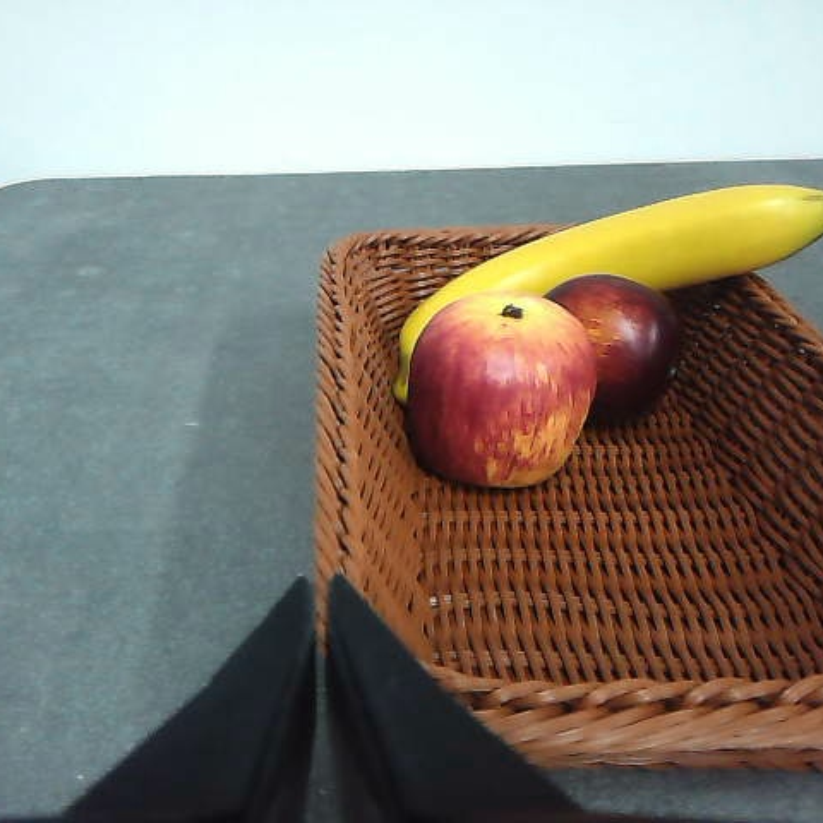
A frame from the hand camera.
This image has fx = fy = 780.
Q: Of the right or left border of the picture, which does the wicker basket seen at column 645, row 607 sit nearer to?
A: right
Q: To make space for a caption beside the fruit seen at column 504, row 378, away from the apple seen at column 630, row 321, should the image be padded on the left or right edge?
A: left
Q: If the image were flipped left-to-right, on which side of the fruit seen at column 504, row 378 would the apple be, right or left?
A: left
